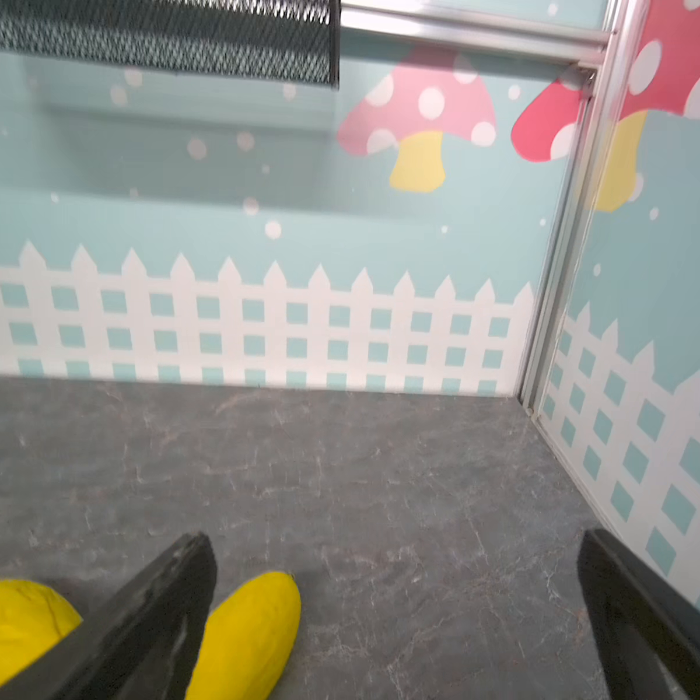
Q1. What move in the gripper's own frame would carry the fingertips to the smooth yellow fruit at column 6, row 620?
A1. left by 216 millimetres; down by 144 millimetres; forward by 68 millimetres

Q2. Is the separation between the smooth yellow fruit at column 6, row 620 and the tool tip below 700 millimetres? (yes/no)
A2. yes

